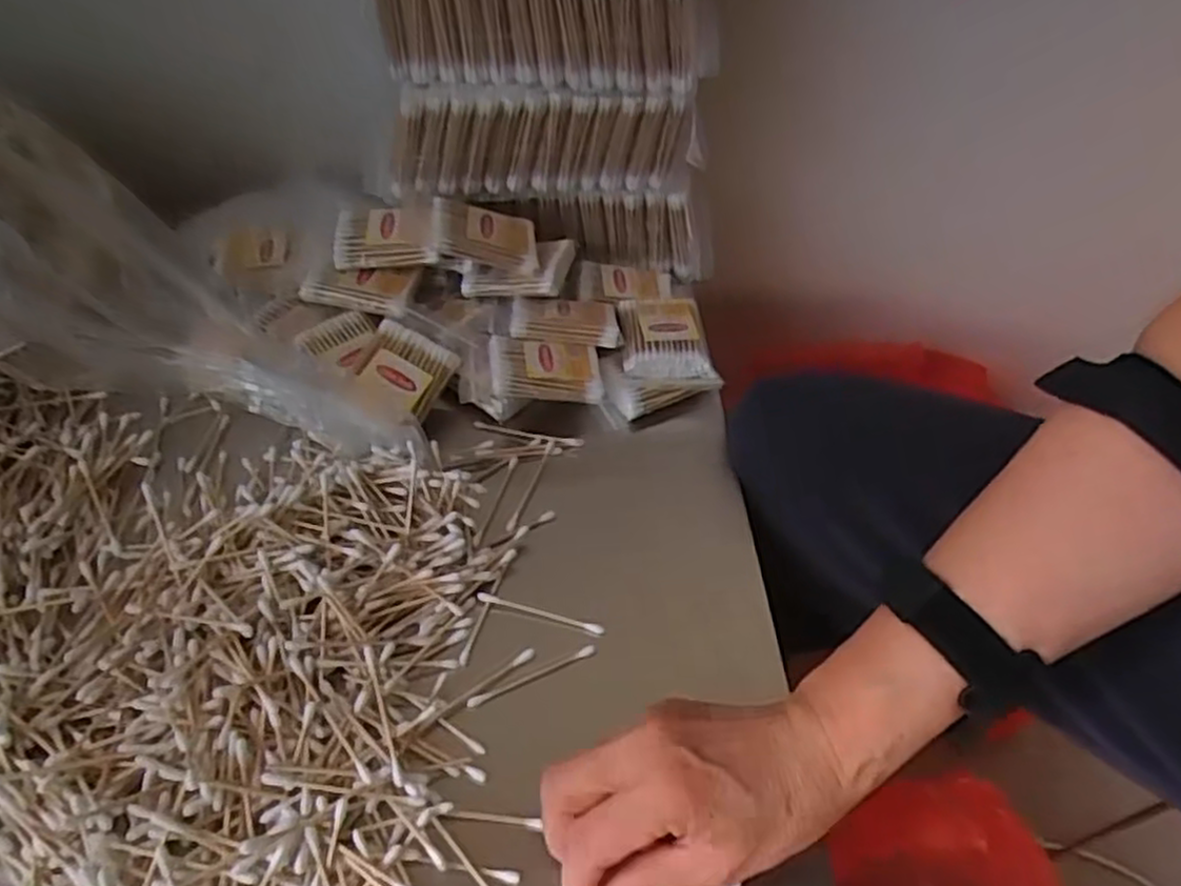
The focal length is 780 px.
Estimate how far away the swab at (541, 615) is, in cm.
42.7
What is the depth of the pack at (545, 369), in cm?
51.3
